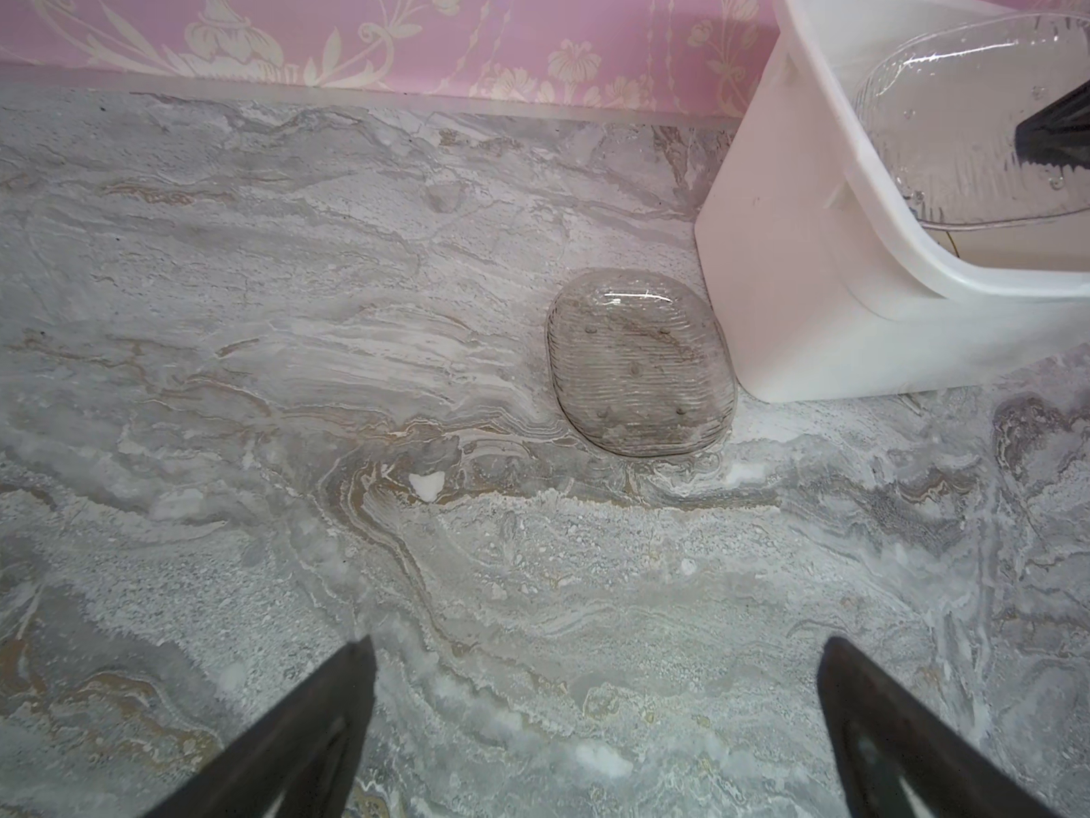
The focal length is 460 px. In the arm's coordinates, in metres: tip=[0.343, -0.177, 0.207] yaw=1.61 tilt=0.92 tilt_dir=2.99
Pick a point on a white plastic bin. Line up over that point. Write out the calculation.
White plastic bin: pixel (853, 311)
Going straight down, the gripper lands at: (507, 643)
Error right in the picture ≈ 0.167 m
Error up in the picture ≈ 0.156 m
Picture right, in the arm's axes = (cos(yaw), sin(yaw)) = (cos(1.61), sin(1.61)) = (-0.039, 0.999)
Picture up, in the arm's axes = (-sin(yaw), cos(yaw)) = (-0.999, -0.039)
Move = error right × picture right + error up × picture up = 0.167 × (-0.039, 0.999) + 0.156 × (-0.999, -0.039) = (-0.162, 0.161) m
Goal = tip + move = (0.343, -0.177) + (-0.162, 0.161) = (0.181, -0.016) m
Length of the move = √((-0.162)² + 0.161²) = 0.228 m
Lined up before the move (within 0.02 m)? 0.228 ≥ 0.02, so no
